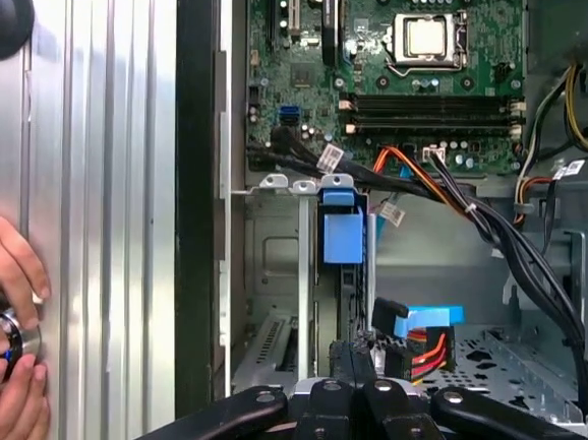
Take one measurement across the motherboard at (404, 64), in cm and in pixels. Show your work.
Real size: about 24.3 cm
Endpoints: (249, 64), (523, 64)
Apparent size = 523 - 249 = 274 px
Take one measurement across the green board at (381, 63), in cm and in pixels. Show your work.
Real size: about 24.2 cm
Endpoints: (250, 63), (522, 63)
Apparent size = 522 - 250 = 272 px
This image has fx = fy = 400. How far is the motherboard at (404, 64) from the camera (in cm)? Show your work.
Distance = focal length * real size / apparent size = 400 * 24.3 / 274 = 35.5 cm
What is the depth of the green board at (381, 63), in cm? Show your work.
Distance = focal length * real size / apparent size = 400 * 24.2 / 272 = 35.6 cm
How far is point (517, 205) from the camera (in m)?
0.336
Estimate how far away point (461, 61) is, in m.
0.354
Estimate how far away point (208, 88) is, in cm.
20.0
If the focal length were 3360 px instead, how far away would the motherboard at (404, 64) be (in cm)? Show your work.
Distance = focal length * real size / apparent size = 3360 * 24.3 / 274 = 298.0 cm
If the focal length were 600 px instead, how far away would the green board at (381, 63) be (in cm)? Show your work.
Distance = focal length * real size / apparent size = 600 * 24.2 / 272 = 53.4 cm
